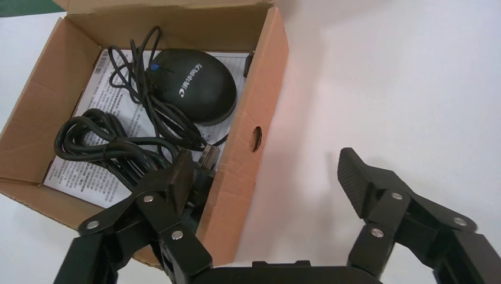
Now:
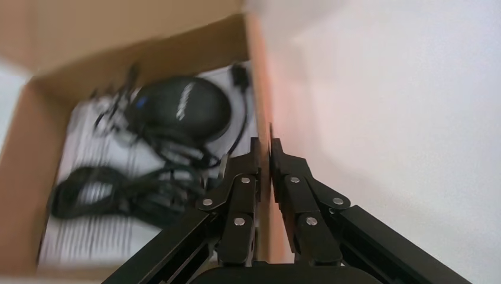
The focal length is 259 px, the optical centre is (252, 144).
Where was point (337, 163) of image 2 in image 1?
[314, 171]
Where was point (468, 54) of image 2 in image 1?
[434, 62]
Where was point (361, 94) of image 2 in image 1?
[336, 103]
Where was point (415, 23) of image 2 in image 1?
[384, 34]
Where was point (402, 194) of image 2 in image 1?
hidden
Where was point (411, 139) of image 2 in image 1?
[383, 146]
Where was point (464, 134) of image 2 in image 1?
[432, 140]
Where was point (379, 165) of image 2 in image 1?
hidden
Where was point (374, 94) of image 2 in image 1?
[347, 103]
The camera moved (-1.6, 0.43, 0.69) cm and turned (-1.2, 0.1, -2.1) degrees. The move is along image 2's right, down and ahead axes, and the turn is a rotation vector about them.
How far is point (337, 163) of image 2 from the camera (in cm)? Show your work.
In image 1: (314, 171)
Lens distortion: small
Without the rotation = (314, 171) rotated by (1.2, -0.1, 2.1) degrees = (312, 168)
Parallax in x = 312 − 337 = -25 px
Pixels from centre = 312 − 252 = 60 px
Depth = (focal length × move right − pixels from centre × move ahead) / parallax = (259 × (-1.6) − 60 × 0.69) / (-25) = (-414.4 − 41.4) / (-25) = -455.8 / (-25) = 18.2 cm
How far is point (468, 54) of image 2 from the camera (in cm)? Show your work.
In image 1: (434, 62)
Lens distortion: small
Without the rotation = (434, 62) rotated by (1.2, -0.1, 2.1) degrees = (438, 63)
Parallax in x = 438 − 468 = -30 px
Pixels from centre = 438 − 252 = 186 px
Depth = (focal length × move right − pixels from centre × move ahead) / parallax = (259 × (-1.6) − 186 × 0.69) / (-30) = (-414.4 − 128.34) / (-30) = -542.74 / (-30) = 18.1 cm
